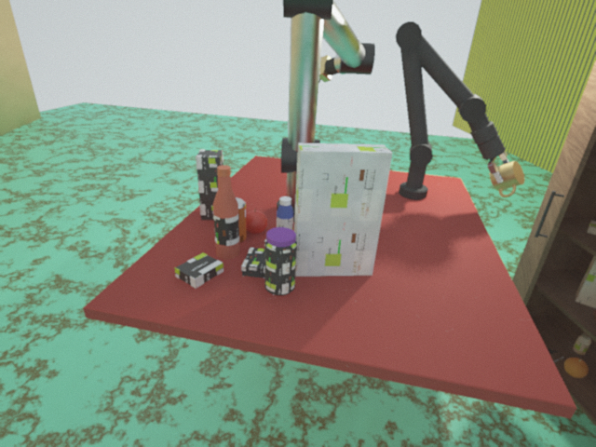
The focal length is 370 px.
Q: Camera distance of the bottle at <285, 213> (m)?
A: 0.970 metres
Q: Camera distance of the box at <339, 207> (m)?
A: 0.800 metres
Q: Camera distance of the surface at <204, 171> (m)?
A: 1.039 metres
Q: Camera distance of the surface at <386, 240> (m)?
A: 1.048 metres
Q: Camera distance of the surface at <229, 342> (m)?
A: 0.700 metres
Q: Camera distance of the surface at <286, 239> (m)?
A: 0.748 metres
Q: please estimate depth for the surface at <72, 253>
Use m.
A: 2.083 metres
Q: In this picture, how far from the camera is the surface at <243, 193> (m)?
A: 1.307 metres
